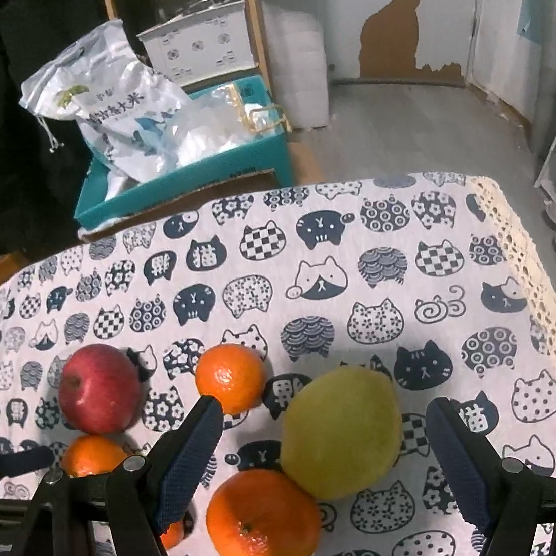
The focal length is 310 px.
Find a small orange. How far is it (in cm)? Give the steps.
Position in the image: (231, 371)
Edges: (196, 368), (265, 388)
Size in pixels = √((265 - 196)² + (388 - 368)²) = 72 px
Actual size ≈ 4.7 cm
Depth = focal length × actual size / size in pixels = 310 × 4.7 / 72 = 20.2 cm
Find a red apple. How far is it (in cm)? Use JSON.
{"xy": [99, 388], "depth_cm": 17.3}
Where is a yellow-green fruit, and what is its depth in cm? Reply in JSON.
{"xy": [340, 433], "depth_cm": 14.6}
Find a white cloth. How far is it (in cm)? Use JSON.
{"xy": [388, 277], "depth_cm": 24.4}
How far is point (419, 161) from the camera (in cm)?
86.6
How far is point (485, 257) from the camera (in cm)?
23.0
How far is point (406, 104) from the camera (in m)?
1.06
